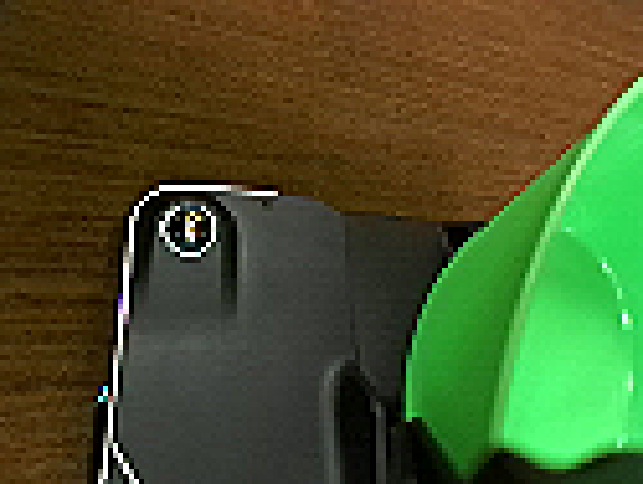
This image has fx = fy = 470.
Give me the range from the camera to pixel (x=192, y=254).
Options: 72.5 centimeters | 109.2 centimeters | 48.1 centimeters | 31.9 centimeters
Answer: 48.1 centimeters
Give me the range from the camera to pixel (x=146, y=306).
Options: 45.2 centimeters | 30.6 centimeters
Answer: 45.2 centimeters
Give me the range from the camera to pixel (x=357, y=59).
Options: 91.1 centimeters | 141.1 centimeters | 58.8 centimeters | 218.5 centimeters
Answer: 91.1 centimeters
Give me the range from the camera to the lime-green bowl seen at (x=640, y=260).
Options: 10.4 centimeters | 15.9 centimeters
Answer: 15.9 centimeters
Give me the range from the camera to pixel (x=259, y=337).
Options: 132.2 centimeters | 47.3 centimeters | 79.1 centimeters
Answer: 47.3 centimeters
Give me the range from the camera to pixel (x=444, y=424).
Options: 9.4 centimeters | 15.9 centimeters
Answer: 15.9 centimeters
